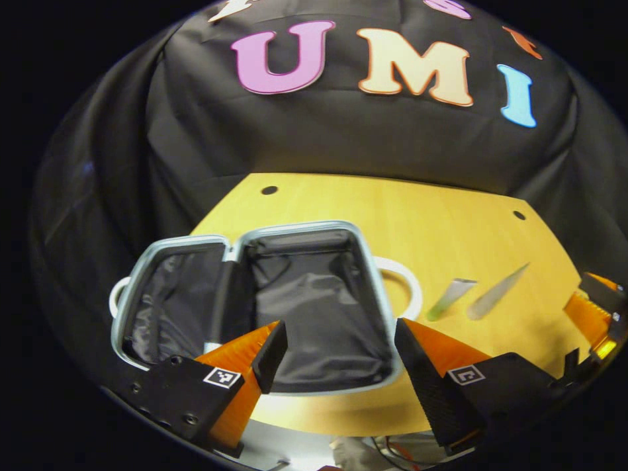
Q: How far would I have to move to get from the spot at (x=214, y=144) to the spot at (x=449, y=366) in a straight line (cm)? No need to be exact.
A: The distance is about 86 cm.
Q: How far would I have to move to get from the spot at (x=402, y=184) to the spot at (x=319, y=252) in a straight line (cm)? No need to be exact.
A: The distance is about 42 cm.
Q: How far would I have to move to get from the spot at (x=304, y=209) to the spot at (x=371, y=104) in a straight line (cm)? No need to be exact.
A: The distance is about 38 cm.
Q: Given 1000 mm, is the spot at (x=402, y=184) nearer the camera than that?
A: yes
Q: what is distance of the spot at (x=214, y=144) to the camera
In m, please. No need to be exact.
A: Close to 0.65 m.
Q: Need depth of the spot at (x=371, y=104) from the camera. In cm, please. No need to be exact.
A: It's roughly 46 cm from the lens.
